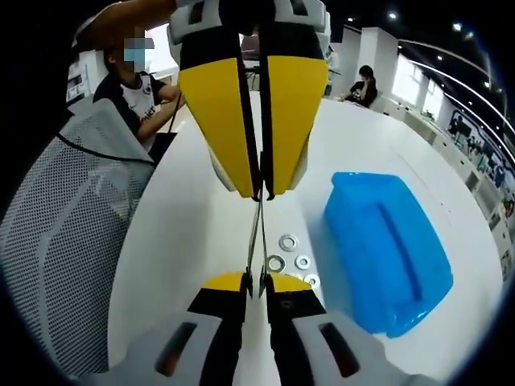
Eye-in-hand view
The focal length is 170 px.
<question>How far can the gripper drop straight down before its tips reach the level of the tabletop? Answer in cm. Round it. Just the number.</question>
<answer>2</answer>
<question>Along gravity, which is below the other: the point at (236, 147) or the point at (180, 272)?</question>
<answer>point at (180, 272)</answer>
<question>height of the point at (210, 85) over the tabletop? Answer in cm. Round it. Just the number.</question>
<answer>14</answer>
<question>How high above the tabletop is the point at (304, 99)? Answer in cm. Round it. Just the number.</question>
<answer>14</answer>
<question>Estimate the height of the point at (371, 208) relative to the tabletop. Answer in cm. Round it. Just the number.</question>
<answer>0</answer>
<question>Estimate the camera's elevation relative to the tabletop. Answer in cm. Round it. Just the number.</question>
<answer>15</answer>
